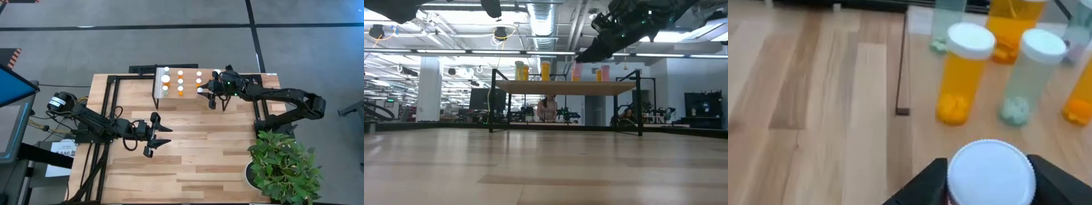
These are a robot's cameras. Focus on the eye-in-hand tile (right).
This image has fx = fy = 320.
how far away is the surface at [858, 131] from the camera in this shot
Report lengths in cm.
Roughly 38.9 cm.
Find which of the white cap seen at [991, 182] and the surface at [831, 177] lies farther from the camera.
The surface at [831, 177] is deeper.
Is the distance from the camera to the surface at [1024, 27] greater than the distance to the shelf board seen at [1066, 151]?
yes
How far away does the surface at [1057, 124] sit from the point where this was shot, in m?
0.216 m or so.
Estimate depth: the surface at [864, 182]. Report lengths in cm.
I'd say 33.8 cm.
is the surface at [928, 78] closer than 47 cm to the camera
yes
